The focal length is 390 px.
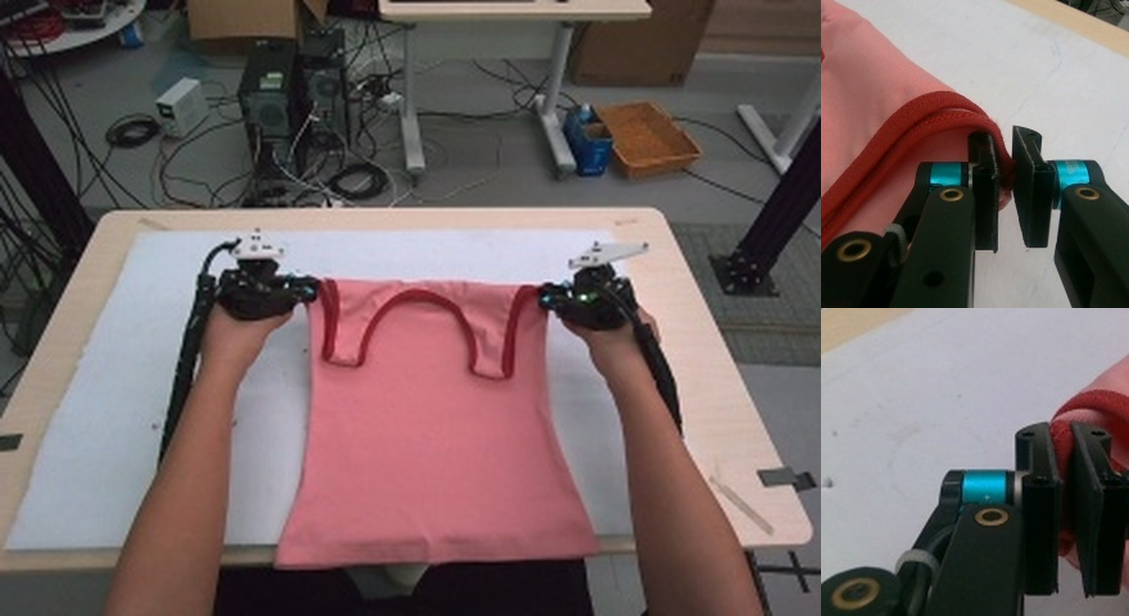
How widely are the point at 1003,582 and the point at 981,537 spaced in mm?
12

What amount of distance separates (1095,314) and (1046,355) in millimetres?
59

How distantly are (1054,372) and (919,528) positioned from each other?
12.5cm

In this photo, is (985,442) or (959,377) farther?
(959,377)

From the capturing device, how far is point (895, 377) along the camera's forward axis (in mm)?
246

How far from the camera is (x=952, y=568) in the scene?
6.2 cm

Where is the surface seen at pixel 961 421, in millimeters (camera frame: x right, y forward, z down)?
(-7, 222, -23)

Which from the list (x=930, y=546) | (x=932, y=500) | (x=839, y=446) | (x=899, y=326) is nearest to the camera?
(x=930, y=546)

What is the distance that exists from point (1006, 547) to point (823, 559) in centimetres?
13.8

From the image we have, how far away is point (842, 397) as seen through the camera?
240 mm

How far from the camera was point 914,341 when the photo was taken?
0.266 meters

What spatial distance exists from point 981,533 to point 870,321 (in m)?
0.256

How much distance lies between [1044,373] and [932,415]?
2.89 inches

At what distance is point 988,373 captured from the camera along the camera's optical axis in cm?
24.2

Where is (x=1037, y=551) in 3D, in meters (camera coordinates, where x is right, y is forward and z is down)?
(0.014, 0.087, 0.020)

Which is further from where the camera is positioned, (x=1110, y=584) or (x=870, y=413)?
(x=870, y=413)

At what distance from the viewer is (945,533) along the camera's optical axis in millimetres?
81

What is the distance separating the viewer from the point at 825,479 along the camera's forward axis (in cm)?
20.7

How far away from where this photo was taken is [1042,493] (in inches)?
3.25

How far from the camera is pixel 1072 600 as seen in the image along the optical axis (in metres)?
0.159

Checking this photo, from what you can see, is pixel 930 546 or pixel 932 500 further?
pixel 932 500

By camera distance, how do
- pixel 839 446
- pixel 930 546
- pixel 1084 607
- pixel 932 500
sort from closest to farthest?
pixel 930 546 → pixel 1084 607 → pixel 932 500 → pixel 839 446

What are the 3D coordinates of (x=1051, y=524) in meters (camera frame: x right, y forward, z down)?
(0.017, 0.084, 0.014)
